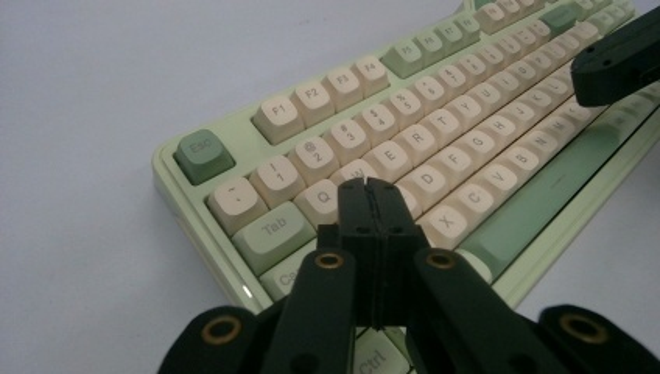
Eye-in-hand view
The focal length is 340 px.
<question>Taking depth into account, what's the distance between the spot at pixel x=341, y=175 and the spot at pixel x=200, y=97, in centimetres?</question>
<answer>About 11.9 cm apart.</answer>
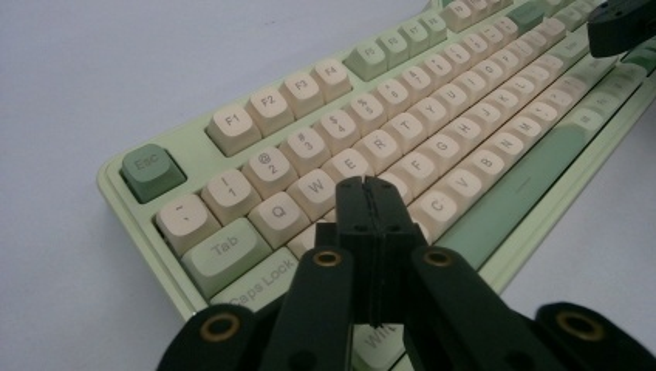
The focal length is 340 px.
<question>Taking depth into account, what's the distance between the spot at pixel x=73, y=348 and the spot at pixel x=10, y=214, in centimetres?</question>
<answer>About 7.4 cm apart.</answer>
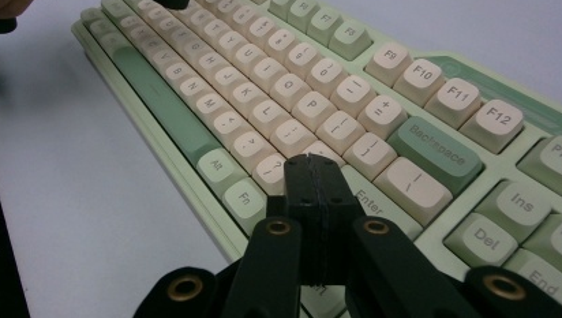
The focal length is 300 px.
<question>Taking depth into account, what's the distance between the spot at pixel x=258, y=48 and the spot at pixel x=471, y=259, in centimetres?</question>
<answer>About 15.0 cm apart.</answer>
